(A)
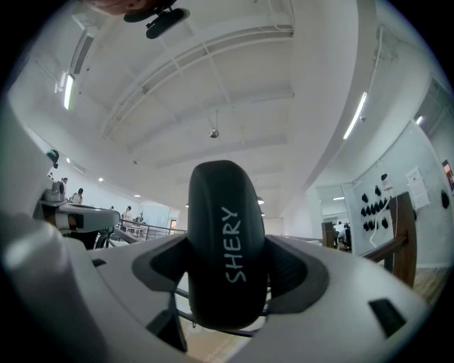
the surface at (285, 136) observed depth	2.91 m
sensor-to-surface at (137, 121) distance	2.25 m
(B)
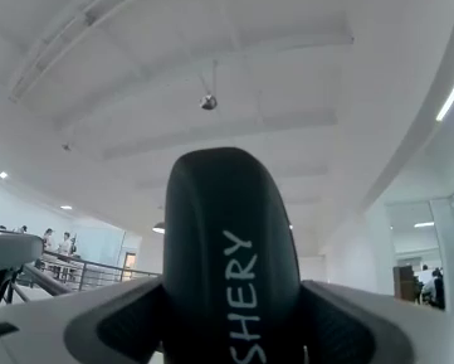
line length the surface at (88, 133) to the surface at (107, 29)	2.61 m
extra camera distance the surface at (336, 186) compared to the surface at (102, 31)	1.73 m
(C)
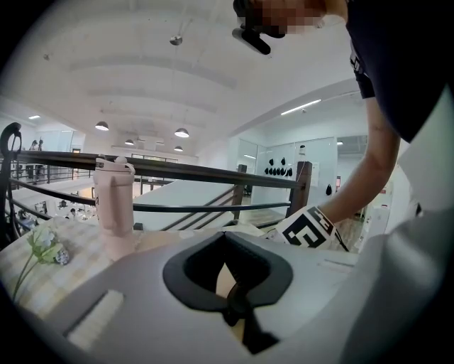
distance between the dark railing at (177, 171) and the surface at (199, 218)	1.79 m
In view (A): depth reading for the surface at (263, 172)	4.46 m
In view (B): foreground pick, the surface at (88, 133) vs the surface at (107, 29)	the surface at (107, 29)
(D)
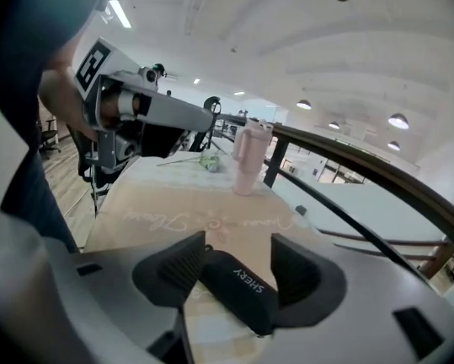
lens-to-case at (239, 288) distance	0.15 m
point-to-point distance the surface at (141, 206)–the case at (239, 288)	0.30 m
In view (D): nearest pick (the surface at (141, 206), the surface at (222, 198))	the surface at (141, 206)
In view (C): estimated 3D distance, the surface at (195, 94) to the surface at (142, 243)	4.28 m
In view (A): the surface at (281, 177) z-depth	4.62 m
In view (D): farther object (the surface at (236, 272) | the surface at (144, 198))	the surface at (144, 198)
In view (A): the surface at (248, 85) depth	1.69 m
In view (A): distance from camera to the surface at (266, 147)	3.27 m
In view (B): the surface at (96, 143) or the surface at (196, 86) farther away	the surface at (96, 143)
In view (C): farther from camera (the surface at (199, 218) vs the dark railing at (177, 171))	the surface at (199, 218)
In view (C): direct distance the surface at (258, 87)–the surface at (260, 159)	2.75 m
